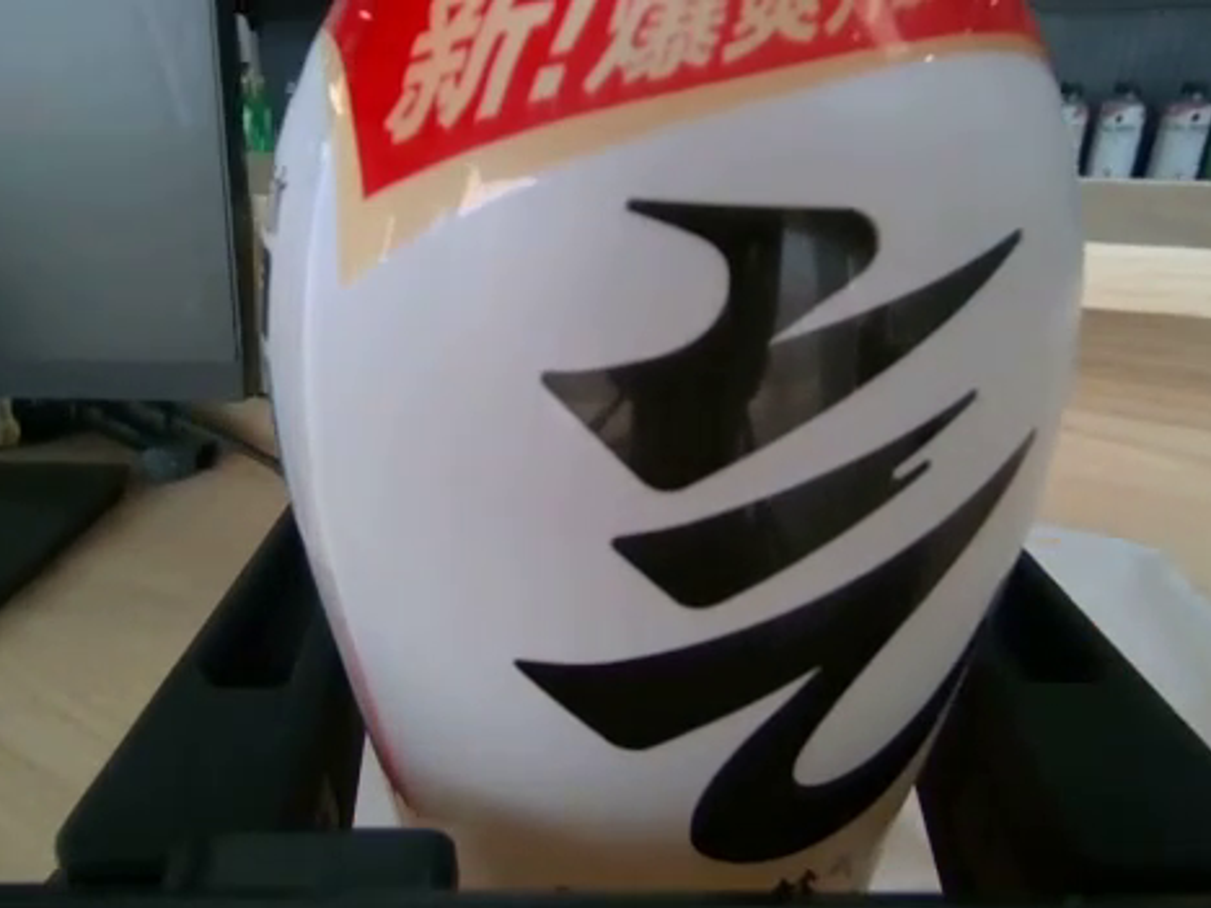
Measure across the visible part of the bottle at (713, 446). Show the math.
Real size: about 6.2 cm
Edges: (285, 446), (1051, 446)
Apparent size = 1051 - 285 = 766 px
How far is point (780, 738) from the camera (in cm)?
7.2
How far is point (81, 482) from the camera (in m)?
0.464
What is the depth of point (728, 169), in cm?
5.4
